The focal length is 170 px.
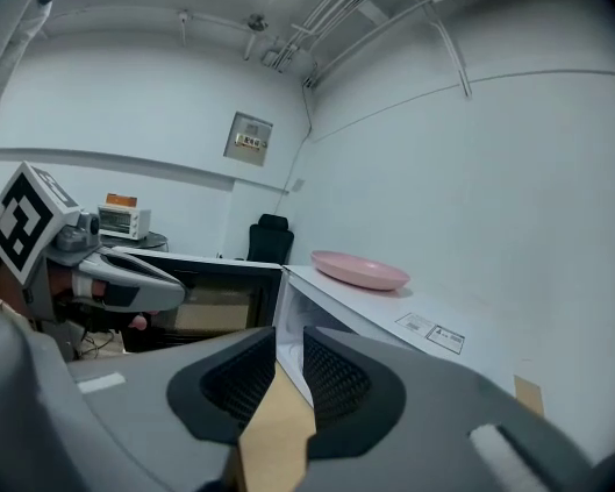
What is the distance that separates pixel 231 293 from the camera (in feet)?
1.148

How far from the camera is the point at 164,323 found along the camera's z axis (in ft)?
0.951

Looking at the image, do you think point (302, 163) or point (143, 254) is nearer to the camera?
point (143, 254)

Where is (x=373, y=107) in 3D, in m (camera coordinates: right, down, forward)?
(0.569, -1.135, 1.180)

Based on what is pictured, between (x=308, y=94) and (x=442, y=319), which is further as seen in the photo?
(x=308, y=94)

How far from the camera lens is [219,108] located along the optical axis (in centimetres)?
143.9

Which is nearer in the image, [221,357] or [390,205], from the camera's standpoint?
[221,357]

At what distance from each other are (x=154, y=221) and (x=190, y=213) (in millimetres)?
411

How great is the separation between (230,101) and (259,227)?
148.1 cm

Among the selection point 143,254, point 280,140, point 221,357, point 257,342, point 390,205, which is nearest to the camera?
point 221,357

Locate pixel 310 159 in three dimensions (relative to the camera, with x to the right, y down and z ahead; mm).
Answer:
(51, -1013, 1932)

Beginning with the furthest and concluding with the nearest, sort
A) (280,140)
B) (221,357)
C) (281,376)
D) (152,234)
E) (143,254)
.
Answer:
1. (280,140)
2. (152,234)
3. (281,376)
4. (143,254)
5. (221,357)

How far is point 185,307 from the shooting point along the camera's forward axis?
0.305m

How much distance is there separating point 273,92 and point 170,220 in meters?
1.936

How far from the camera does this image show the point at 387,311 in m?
0.255

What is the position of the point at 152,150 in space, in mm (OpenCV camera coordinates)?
(-1523, -950, 1221)

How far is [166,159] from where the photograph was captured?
1327mm

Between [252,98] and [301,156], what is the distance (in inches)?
36.13

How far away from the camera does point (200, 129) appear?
55.61 inches

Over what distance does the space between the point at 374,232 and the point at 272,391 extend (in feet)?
3.590

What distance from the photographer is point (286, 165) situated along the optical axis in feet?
6.540

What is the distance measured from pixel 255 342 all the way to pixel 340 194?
59.89 inches

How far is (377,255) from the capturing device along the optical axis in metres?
1.143
